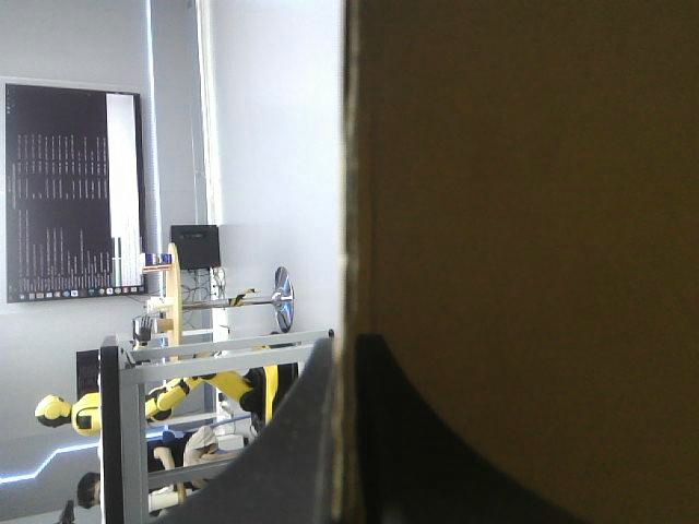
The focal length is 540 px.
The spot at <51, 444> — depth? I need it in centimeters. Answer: Approx. 406.2 cm.
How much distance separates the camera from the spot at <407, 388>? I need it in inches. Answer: Approx. 3.6 in.
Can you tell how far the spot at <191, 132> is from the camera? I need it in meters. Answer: Approx. 4.420 m.
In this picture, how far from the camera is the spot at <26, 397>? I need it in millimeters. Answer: Approx. 3992 mm.
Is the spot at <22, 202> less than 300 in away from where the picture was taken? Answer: Yes.
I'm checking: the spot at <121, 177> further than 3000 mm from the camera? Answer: Yes.
